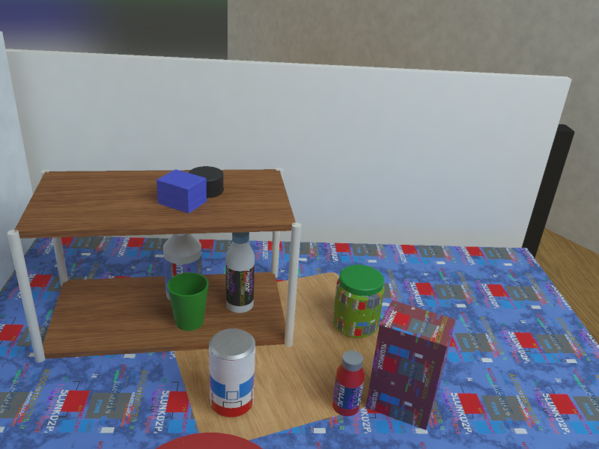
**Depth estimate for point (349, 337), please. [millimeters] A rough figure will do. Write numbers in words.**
one thousand twenty-eight millimetres

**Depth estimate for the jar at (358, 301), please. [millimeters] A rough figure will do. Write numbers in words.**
nine hundred eighty millimetres

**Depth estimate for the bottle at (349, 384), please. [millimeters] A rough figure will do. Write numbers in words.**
eight hundred thirty-seven millimetres

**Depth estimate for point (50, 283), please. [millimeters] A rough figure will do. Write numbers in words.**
one thousand one hundred twelve millimetres

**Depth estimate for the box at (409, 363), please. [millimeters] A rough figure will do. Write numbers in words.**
eight hundred twelve millimetres

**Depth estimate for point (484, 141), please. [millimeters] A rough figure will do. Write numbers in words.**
one thousand two hundred fifty millimetres

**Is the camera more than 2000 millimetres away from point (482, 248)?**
no

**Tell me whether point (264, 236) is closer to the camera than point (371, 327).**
no

